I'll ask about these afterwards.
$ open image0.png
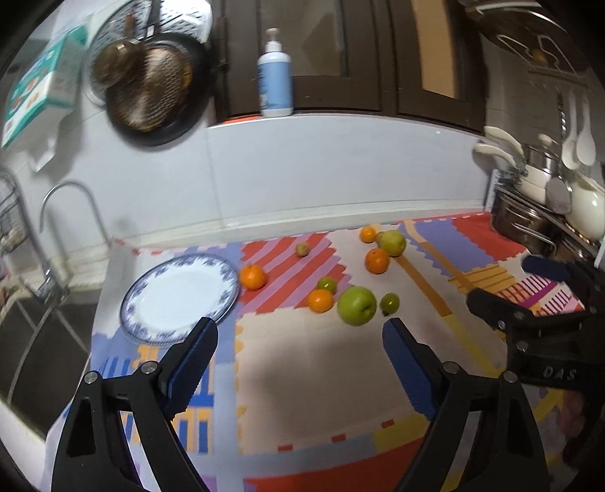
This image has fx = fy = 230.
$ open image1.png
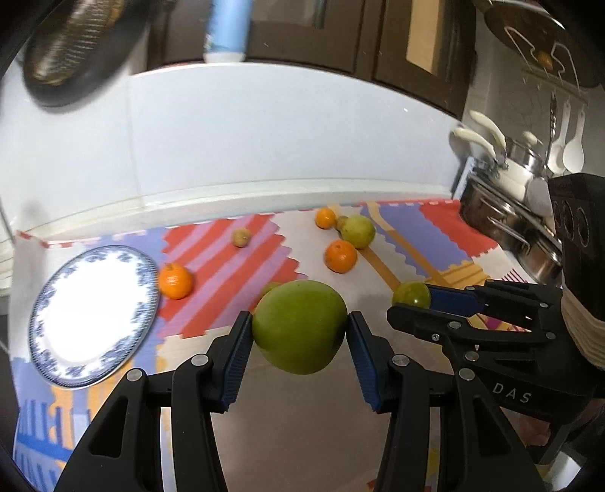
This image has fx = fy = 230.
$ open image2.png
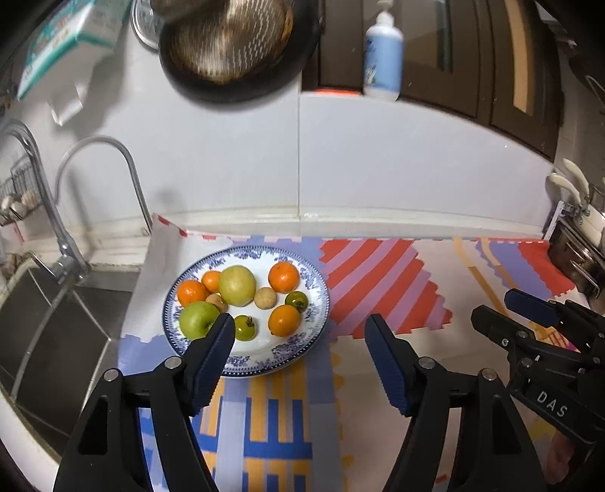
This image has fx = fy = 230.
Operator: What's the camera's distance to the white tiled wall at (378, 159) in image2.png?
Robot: 0.331 meters
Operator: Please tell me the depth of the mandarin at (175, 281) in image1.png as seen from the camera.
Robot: 0.219 meters
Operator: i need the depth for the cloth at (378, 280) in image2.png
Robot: 0.330 meters
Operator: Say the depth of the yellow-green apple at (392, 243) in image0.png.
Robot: 0.392 meters
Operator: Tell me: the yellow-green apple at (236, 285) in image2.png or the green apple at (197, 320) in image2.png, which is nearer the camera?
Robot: the green apple
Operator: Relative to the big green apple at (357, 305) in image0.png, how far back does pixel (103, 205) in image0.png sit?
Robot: 0.103 meters
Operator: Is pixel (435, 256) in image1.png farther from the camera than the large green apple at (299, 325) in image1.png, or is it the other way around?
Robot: pixel (435, 256) in image1.png
